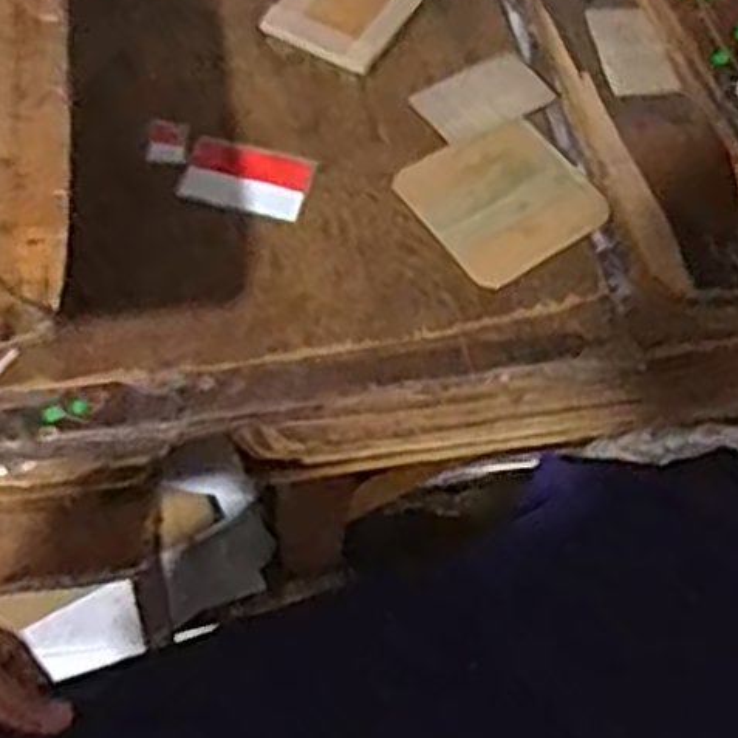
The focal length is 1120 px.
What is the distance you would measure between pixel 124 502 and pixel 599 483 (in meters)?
0.29

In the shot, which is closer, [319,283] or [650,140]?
[319,283]

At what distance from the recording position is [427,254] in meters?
0.72

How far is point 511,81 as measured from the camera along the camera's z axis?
0.81m

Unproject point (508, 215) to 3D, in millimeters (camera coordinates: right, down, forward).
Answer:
(92, -101, 736)

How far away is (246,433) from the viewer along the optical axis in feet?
2.32

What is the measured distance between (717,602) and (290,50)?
475 millimetres

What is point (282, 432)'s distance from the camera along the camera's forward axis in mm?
703

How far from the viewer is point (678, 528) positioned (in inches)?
27.31

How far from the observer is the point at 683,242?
0.74 m

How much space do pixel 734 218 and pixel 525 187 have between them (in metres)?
0.14

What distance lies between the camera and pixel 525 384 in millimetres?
714

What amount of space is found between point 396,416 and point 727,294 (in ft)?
0.72

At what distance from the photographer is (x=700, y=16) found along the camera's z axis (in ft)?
1.92

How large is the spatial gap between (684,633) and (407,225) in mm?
302

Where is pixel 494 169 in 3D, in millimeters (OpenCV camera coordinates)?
(85, -135, 752)

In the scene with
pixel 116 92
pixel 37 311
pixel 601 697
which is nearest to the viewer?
pixel 37 311

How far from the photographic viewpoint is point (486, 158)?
755 millimetres

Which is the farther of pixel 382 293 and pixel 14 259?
pixel 382 293

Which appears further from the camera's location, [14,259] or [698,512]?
[698,512]

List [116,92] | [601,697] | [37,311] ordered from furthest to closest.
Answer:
[116,92]
[601,697]
[37,311]

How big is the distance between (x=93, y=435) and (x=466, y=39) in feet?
1.34

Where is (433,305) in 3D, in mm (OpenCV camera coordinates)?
(41, -40, 706)
